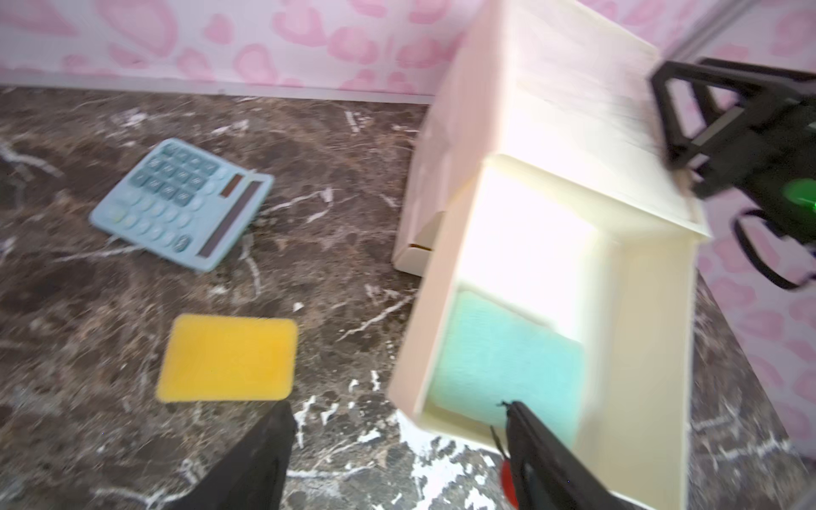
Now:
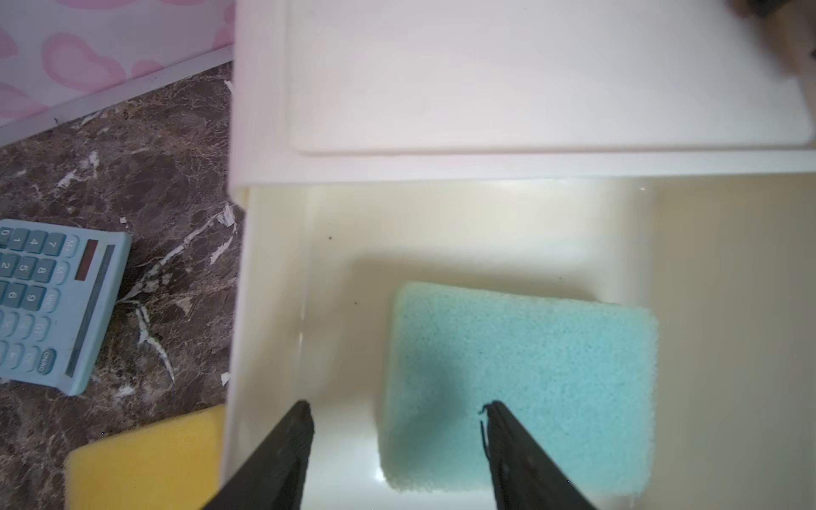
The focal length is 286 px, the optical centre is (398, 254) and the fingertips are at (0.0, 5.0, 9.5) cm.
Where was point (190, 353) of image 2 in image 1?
[276, 279]
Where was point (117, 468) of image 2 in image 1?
[212, 339]
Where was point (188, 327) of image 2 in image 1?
[279, 260]
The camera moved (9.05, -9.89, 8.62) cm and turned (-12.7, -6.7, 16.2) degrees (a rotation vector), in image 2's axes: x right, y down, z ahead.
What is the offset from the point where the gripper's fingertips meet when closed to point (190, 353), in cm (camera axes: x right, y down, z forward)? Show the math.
Same point in image 1: (276, 279)
Lens distortion: small
With the camera's turn undone = (276, 279) rotated by (12.7, 6.7, -16.2) degrees = (317, 243)
Disparity in x = 317 - 190 = 127 px
Pixels from centre = 317 - 398 = -81 px
Depth = (focal length * move right - pixels from centre * move ahead) / disparity = (286 * 9.05 - (-81) * 8.62) / 127 = (2588.3 - (-698.22)) / 127 = 3286.52 / 127 = 25.9 cm
Right of the camera ~ -18.8 cm
Down from the camera ~ 8.4 cm
Offset = (right, down, depth) - fingertips = (-18.8, 8.4, 25.9) - (0.0, 5.0, 9.5) = (-18.8, 3.4, 16.4) cm
Would the fingertips close on that exact spot? no
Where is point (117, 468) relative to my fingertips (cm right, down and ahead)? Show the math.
Same point in image 1: (212, 339)
Lens distortion: small
With the camera's turn undone = (212, 339) rotated by (12.7, 6.7, -16.2) degrees = (283, 309)
Disparity in x = 283 - 117 = 166 px
Pixels from centre = 283 - 398 = -115 px
Depth = (focal length * move right - pixels from centre * move ahead) / disparity = (286 * 9.05 - (-115) * 8.62) / 166 = (2588.3 - (-991.3)) / 166 = 3579.6 / 166 = 21.6 cm
Right of the camera ~ -21.3 cm
Down from the camera ~ 15.2 cm
Offset = (right, down, depth) - fingertips = (-21.3, 15.2, 21.6) - (0.0, 5.0, 9.5) = (-21.3, 10.2, 12.1) cm
Would the fingertips close on that exact spot? no
